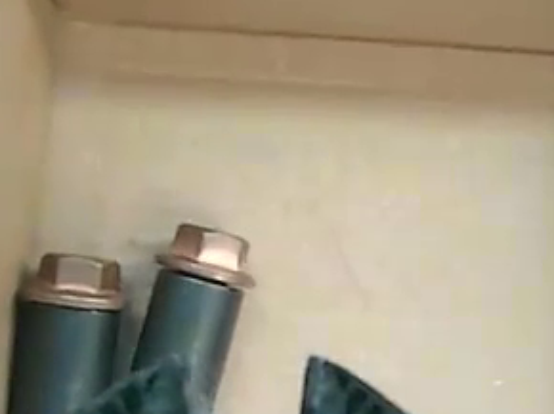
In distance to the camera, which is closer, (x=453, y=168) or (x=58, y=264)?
(x=58, y=264)

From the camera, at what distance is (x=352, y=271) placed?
0.19 meters

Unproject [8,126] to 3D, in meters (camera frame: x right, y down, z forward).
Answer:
(-0.047, -0.014, 0.149)

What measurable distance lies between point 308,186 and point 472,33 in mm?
47

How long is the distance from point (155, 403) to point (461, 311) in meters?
0.09

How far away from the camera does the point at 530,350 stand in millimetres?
189

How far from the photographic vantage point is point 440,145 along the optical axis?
191mm

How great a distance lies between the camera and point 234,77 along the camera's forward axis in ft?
0.62

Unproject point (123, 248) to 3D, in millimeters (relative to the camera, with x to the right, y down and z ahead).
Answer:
(-33, 9, 181)

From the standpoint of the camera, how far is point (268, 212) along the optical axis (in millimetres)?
185

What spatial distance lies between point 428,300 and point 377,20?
61 mm

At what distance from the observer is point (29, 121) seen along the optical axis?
16.5 cm

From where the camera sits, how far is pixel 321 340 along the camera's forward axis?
18.4 cm

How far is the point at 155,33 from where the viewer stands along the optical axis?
18.7 cm

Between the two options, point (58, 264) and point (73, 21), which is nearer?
point (58, 264)

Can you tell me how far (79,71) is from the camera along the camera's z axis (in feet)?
0.60

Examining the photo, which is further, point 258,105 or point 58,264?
point 258,105

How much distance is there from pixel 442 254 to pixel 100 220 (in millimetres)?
74

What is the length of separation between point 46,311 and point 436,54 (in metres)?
0.10

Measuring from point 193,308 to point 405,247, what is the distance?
5.1 cm

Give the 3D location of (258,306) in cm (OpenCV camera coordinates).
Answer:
(-0.4, 2.1, 18.3)
